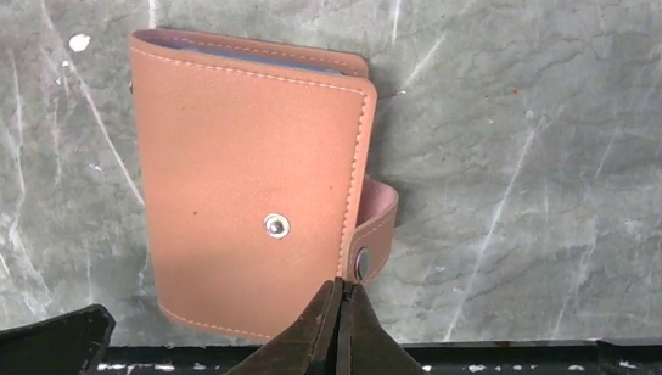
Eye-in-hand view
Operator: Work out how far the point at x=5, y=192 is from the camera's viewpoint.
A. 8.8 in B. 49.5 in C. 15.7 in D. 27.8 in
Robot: A
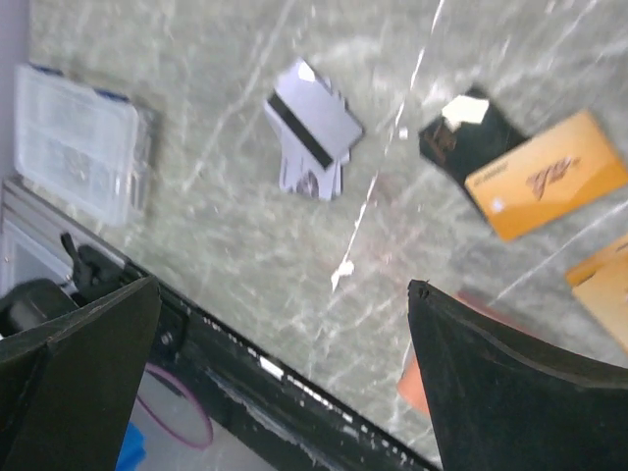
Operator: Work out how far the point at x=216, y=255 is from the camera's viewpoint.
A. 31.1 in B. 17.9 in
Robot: B
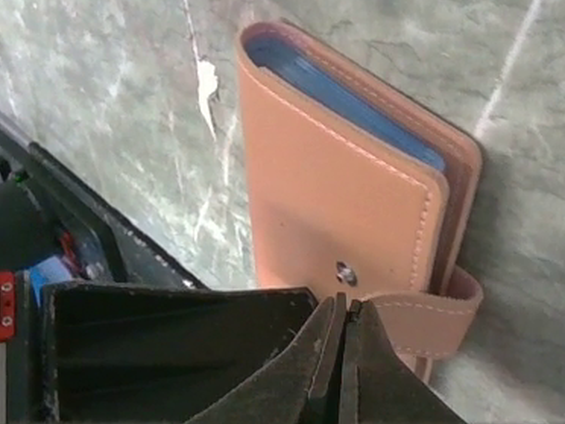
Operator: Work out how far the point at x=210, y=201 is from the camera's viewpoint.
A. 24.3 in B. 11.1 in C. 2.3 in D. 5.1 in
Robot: B
